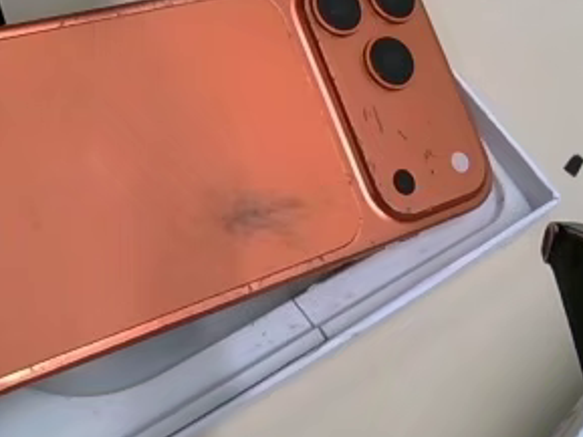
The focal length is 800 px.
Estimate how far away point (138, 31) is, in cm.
19.3
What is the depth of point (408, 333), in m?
0.227
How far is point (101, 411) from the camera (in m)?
0.204
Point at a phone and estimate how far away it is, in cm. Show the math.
Pixel: (174, 156)
Edges: (119, 6), (232, 304)
Apparent size = √((232 − 119)² + (304 − 6)²) = 319 px
Real size ≈ 7.6 cm
Distance from the camera = focal length × real size ÷ apparent size = 800 × 7.6 ÷ 319 = 19.1 cm
